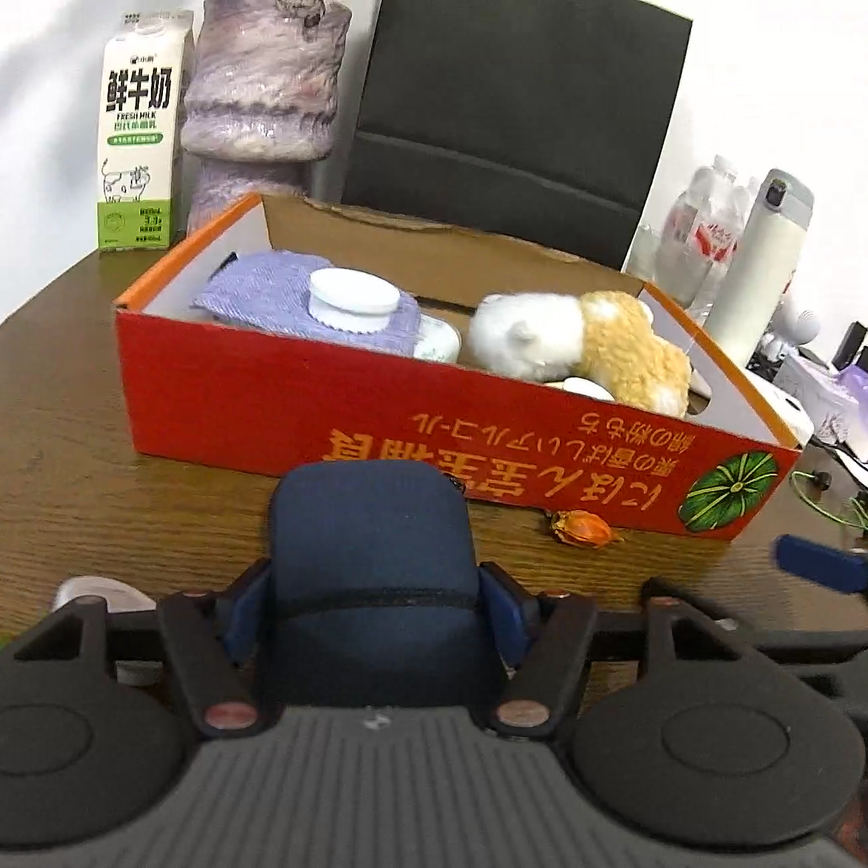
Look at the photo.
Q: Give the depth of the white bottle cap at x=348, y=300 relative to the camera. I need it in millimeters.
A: ~208 mm
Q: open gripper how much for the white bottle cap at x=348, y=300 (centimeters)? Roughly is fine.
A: ~4 cm
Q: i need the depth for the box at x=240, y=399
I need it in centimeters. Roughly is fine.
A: ~18 cm
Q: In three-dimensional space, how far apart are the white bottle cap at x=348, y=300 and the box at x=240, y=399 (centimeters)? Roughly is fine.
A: ~7 cm
